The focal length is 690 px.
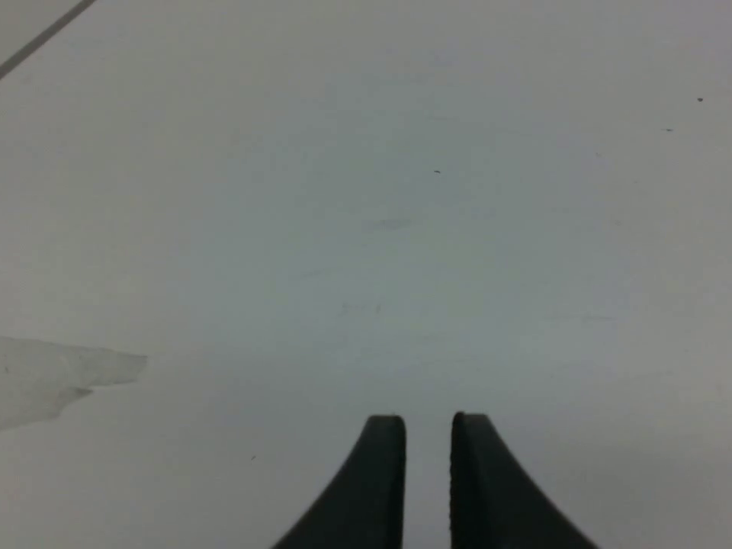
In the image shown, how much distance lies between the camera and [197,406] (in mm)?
259

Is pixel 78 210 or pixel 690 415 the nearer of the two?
pixel 690 415

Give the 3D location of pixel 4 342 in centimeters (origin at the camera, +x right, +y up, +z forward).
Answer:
(-14.3, -2.7, 28.1)

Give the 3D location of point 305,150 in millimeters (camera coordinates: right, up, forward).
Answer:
(-33, 68, 380)

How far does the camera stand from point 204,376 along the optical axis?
26.9 cm

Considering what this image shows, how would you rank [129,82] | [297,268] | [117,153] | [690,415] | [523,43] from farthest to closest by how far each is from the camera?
[523,43] → [129,82] → [117,153] → [297,268] → [690,415]

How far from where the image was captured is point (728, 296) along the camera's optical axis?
301 mm

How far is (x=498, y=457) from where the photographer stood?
0.098 meters

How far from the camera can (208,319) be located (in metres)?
0.291

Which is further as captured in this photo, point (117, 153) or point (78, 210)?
point (117, 153)

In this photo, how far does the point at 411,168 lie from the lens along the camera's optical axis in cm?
37.0

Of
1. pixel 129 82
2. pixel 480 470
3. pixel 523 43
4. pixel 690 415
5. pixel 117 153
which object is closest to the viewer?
pixel 480 470

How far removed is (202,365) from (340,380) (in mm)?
54

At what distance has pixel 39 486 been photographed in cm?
23.6

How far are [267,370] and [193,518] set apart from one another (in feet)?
0.207

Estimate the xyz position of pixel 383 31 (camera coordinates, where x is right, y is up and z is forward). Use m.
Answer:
(0.013, 0.171, 0.486)

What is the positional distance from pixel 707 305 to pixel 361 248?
0.157 meters

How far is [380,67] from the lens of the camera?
1.476 ft

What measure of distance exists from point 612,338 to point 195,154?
0.234 meters

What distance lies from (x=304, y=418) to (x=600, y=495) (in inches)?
4.24

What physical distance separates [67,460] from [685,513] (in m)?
0.211

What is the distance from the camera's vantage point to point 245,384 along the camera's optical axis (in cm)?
26.6

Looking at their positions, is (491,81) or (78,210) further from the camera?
(491,81)
